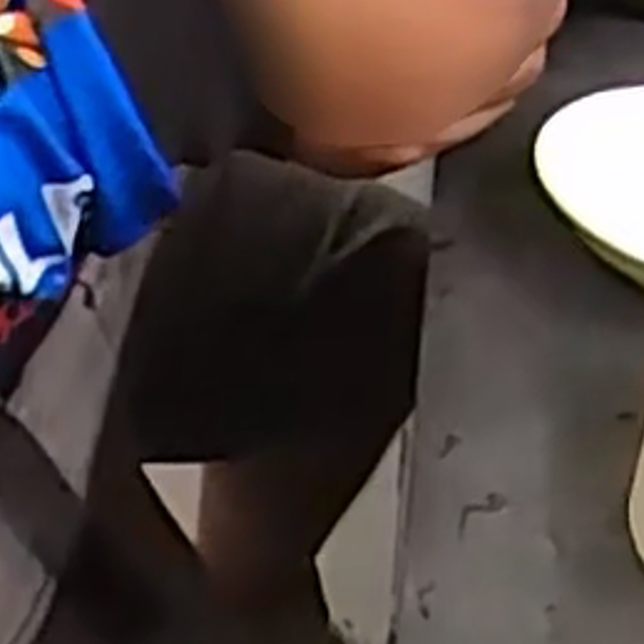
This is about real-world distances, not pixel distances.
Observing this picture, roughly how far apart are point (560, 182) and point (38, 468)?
28.3cm

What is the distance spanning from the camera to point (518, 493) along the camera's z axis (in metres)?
0.399

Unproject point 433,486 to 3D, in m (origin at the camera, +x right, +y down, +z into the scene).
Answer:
(0.028, 0.040, 0.407)

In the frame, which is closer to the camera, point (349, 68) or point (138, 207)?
point (138, 207)

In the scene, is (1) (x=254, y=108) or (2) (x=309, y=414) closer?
(1) (x=254, y=108)

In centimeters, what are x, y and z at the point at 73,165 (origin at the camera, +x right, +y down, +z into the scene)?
(-7.0, -4.4, 47.3)

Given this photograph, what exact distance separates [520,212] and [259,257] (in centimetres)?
42.6

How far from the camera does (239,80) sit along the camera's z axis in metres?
0.561

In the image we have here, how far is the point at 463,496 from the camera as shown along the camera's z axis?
15.79 inches

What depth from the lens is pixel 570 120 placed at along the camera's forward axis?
494 mm

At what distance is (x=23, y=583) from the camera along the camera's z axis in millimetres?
633

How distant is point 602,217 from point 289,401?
0.543m

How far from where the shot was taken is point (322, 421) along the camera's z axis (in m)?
0.998

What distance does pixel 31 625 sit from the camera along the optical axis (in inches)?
24.66

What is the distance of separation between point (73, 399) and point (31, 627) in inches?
5.91

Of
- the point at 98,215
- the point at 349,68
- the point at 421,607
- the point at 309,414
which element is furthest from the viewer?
the point at 309,414

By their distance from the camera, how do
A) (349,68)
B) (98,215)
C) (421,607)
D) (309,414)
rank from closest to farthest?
1. (421,607)
2. (98,215)
3. (349,68)
4. (309,414)

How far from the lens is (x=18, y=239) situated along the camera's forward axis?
18.78 inches

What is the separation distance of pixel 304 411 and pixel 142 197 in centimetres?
50.1

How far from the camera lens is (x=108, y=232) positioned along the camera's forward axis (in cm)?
51.1

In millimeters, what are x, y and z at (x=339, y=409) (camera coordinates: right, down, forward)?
(11, 52, 993)

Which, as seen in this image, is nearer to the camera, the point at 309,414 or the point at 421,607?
the point at 421,607

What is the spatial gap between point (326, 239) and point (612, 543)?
0.518 m
